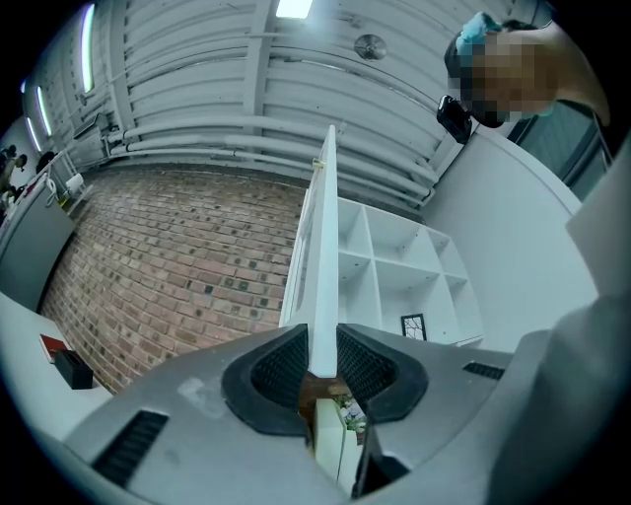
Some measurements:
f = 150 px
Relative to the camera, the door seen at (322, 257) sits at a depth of 13cm.
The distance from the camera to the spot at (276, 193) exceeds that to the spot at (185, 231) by 36cm.
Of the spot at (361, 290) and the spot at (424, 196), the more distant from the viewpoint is the spot at (424, 196).
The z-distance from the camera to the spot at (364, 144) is 96cm.
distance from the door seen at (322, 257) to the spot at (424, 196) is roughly 168cm
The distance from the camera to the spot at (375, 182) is 124cm.
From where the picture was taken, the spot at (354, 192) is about 135cm away.
